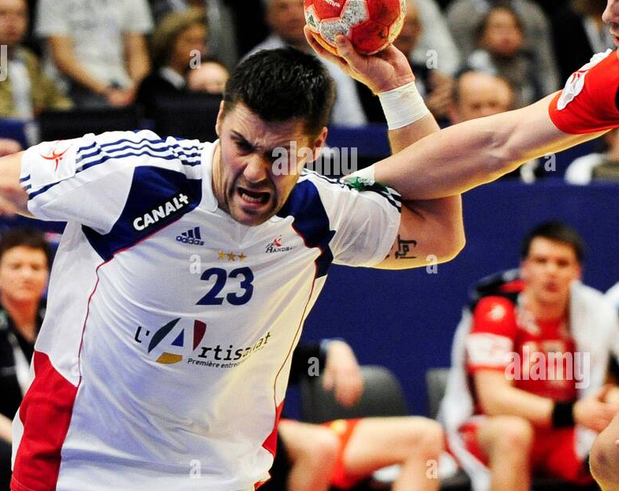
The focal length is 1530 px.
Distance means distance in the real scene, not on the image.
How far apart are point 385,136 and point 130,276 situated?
4.18 m

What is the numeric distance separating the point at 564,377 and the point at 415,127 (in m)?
3.09

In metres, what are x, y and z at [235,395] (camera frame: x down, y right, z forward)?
(0.47, -0.23, 4.77)

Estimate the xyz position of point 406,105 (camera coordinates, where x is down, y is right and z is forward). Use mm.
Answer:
(-478, 330, 5186)

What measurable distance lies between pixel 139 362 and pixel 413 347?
4.23m

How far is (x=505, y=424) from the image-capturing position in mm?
7750

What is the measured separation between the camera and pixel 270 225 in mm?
4688

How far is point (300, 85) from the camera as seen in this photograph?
177 inches

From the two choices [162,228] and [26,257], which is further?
[26,257]

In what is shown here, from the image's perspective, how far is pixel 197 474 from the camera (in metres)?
4.68

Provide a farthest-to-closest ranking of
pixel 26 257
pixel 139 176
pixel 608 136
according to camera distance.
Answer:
1. pixel 608 136
2. pixel 26 257
3. pixel 139 176

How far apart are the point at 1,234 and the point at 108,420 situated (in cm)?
325

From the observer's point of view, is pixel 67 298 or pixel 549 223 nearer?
pixel 67 298

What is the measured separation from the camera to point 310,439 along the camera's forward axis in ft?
24.6

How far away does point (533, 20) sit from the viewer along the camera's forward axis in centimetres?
1041

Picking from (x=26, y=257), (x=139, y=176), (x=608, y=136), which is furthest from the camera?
(x=608, y=136)

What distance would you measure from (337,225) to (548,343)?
3.40 metres

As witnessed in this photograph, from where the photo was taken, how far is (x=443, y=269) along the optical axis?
343 inches

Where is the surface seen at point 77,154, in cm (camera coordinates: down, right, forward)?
(-27, -70, 462)

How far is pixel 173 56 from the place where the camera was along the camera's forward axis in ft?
29.7

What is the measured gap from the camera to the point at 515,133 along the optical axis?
5.22 metres

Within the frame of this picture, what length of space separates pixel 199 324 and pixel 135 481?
52 cm
